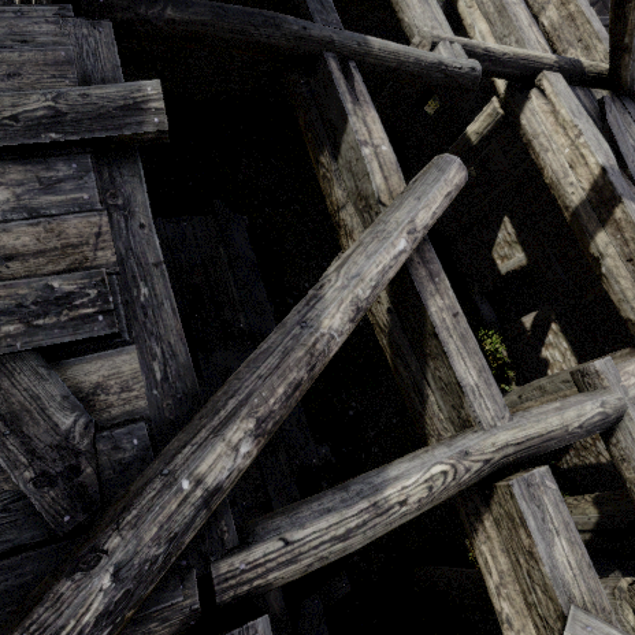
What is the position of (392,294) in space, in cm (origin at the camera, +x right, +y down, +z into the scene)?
(74, -21, 426)

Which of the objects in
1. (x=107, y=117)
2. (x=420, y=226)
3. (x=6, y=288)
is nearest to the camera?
(x=6, y=288)

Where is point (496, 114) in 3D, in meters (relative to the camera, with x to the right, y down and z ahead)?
(3.09, -3.49, 7.48)

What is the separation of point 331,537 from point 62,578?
4.64 feet

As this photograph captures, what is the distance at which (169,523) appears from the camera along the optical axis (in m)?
2.13

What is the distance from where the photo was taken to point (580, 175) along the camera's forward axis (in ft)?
21.0

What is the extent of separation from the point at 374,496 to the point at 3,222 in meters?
3.01

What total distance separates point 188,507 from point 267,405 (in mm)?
664

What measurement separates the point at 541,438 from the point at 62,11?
17.5 feet

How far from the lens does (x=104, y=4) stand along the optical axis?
12.8ft

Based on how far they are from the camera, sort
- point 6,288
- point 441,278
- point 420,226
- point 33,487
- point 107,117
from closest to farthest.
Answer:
point 33,487 → point 6,288 → point 107,117 → point 420,226 → point 441,278

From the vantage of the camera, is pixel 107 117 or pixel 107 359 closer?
pixel 107 359

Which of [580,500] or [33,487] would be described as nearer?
[33,487]

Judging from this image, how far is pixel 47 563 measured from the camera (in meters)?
2.27

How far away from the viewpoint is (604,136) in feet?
22.2

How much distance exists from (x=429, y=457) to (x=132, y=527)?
205cm

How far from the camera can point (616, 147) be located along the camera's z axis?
651 cm

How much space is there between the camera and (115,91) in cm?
335

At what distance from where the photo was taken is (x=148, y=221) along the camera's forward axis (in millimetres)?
3257

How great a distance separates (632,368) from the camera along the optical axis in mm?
4506

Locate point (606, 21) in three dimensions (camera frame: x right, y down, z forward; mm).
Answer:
(12618, -12845, 18765)

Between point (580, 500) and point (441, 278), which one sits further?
point (580, 500)

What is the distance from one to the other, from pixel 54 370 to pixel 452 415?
304cm
